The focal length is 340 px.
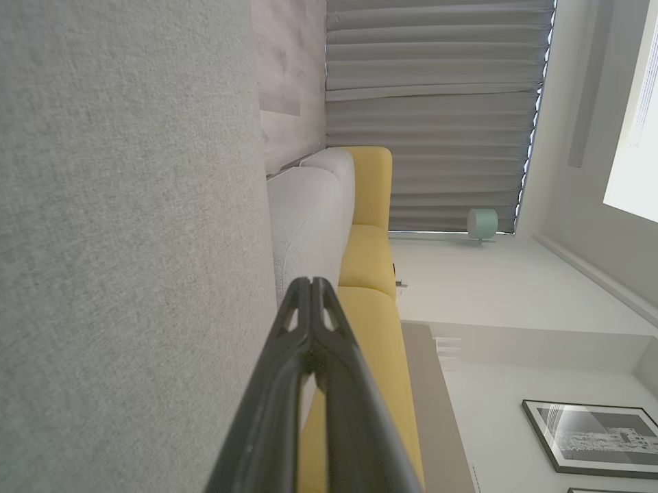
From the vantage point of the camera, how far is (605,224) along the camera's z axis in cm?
271.2

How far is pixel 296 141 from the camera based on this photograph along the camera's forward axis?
7.068 ft

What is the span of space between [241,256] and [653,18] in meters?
3.47

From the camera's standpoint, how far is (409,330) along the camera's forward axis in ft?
6.42

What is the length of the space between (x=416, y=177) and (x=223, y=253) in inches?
141.38

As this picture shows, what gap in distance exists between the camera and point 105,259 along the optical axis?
135 millimetres

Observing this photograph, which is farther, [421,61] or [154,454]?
[421,61]

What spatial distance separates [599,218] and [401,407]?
2731 millimetres

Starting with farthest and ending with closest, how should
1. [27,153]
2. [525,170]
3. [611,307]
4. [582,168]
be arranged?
[525,170]
[582,168]
[611,307]
[27,153]

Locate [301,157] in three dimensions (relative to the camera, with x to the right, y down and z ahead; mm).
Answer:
(-190, -621, 2345)

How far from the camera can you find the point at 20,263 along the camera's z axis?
10.0 centimetres

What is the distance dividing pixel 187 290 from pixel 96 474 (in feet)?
0.33

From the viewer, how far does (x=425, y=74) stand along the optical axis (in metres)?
3.29

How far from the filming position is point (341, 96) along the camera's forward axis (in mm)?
3398

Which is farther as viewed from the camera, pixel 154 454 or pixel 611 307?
pixel 611 307

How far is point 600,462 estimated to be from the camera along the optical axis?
1.44 m

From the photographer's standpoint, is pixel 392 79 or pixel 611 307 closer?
pixel 611 307

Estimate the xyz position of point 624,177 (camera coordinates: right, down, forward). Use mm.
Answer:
(2266, -530, 2647)

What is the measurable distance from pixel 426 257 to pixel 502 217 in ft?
4.01

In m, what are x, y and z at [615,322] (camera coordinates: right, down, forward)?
(1.731, 0.458, 2.045)

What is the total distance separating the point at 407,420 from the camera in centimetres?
99.7

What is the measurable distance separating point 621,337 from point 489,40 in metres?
2.71

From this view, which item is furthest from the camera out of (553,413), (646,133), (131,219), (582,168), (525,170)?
(525,170)
